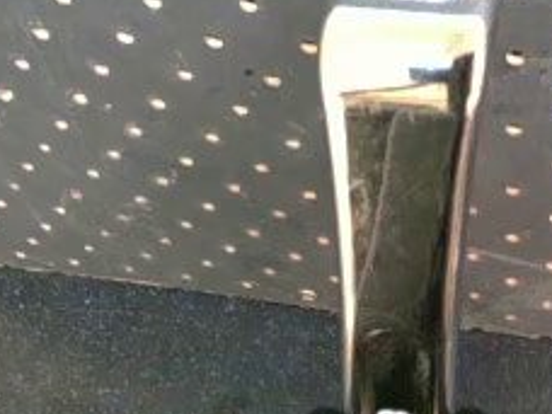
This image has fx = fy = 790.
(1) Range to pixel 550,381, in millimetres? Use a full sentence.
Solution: From the lens, pixel 550,381 is about 278 mm away.
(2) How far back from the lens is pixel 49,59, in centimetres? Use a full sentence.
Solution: From where the picture was taken, pixel 49,59 is about 23.4 cm away.
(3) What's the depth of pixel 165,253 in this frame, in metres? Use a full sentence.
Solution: In camera coordinates, pixel 165,253 has a depth of 0.315 m.
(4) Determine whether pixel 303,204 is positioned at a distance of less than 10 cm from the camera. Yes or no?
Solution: No
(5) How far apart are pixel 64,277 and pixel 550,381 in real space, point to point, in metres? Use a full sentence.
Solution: The estimated distance from pixel 550,381 to pixel 64,277 is 0.210 m.
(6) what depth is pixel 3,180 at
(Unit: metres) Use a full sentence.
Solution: Looking through the camera, pixel 3,180 is about 0.303 m away.
